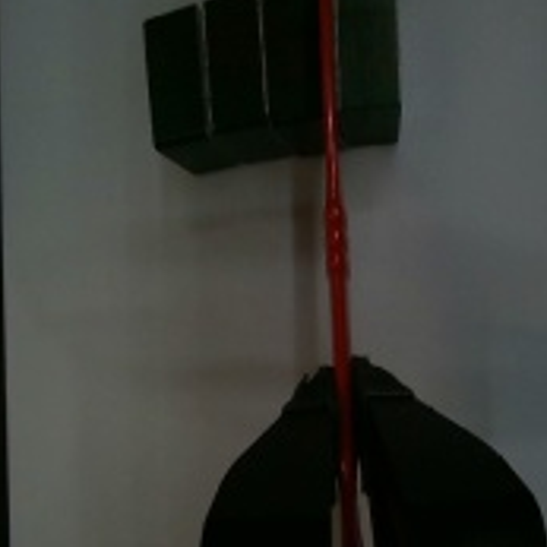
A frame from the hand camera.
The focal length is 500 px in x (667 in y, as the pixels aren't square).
Pixel (x=431, y=368) is at a depth of 159 millimetres.
A string stretched from pixel (x=529, y=200) to pixel (x=431, y=368) would measure 51 millimetres.
From where the picture was taken, pixel (x=520, y=140) is about 154 millimetres away.
The depth of pixel (x=409, y=17) is 165 millimetres.
Between pixel (x=510, y=384) and pixel (x=434, y=491), the one more in the foreground is pixel (x=434, y=491).
Measured point to point, pixel (x=520, y=140) and pixel (x=409, y=17) are 47 millimetres apart.
